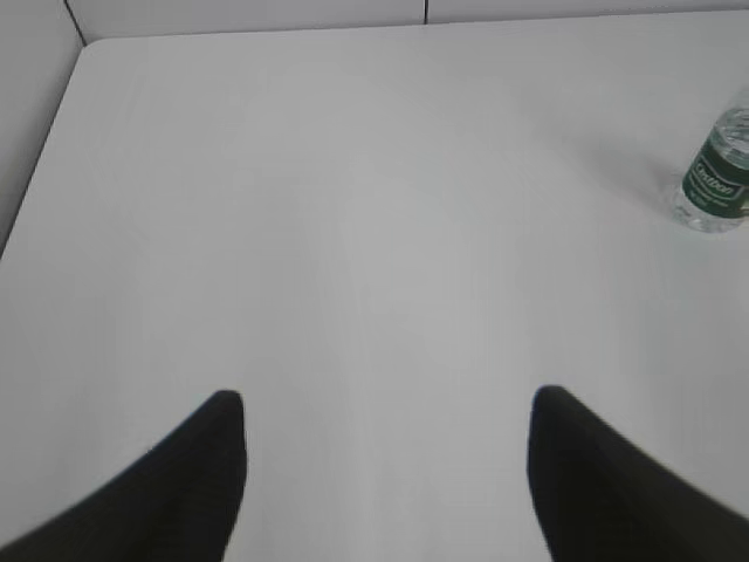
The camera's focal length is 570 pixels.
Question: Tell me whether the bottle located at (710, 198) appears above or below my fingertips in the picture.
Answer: above

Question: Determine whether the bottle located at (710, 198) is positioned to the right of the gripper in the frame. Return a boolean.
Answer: true

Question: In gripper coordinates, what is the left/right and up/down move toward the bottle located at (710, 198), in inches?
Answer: 10.4 in to the right, then 1.7 in down

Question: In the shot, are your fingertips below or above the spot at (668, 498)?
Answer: above

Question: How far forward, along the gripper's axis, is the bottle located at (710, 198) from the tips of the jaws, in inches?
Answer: 14.0 in

